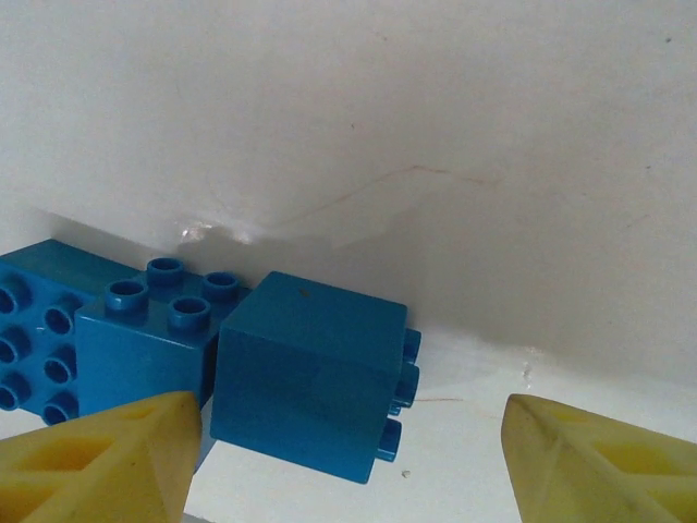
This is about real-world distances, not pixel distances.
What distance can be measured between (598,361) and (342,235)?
0.073 metres

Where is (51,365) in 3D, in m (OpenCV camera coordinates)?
(-0.080, 0.028, 0.116)

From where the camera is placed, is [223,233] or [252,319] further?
[223,233]

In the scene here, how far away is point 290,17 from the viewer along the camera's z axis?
9.5cm

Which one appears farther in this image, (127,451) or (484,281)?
(484,281)

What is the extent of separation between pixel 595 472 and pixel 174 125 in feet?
0.373

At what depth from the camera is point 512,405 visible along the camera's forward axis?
0.090 meters

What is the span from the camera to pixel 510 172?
98 mm

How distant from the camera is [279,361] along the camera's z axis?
0.089 metres

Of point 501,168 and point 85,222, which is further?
point 85,222

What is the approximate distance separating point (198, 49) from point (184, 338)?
2.67 inches

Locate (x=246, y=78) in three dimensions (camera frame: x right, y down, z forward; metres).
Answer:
(-0.024, -0.044, 0.102)

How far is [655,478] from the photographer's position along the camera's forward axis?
0.060m

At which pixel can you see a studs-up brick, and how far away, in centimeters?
(158, 327), 9.6 centimeters

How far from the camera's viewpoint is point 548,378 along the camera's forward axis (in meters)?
0.113

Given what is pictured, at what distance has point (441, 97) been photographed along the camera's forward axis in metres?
0.095

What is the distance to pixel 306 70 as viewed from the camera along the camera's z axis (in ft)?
0.323

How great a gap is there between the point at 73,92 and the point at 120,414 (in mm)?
85
